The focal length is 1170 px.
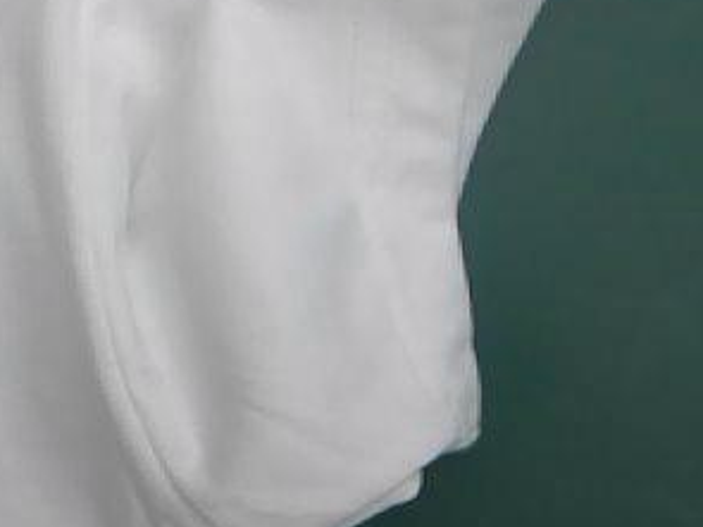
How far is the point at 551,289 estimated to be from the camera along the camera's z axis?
9.55 inches

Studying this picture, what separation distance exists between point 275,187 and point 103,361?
0.048m

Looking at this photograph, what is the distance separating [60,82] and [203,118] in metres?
0.029

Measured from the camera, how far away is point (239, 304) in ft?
0.757

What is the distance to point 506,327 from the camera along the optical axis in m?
0.243

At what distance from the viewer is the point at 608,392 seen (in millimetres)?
244

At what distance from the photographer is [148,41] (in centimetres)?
23.4

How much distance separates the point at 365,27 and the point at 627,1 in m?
0.050

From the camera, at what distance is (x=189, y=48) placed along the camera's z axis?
232 millimetres

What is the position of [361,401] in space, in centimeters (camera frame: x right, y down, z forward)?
(0.2, 2.7, 23.4)

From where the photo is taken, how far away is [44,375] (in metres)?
0.239

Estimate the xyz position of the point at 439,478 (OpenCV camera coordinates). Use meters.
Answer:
(0.018, 0.044, 0.244)

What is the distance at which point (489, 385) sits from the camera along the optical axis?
243mm

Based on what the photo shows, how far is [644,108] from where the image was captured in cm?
24.1

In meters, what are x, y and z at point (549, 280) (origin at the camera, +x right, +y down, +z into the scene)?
(0.039, 0.004, 0.243)

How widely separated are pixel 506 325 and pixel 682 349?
1.35 inches

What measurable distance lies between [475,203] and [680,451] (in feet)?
0.211

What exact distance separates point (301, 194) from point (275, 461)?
0.053 metres
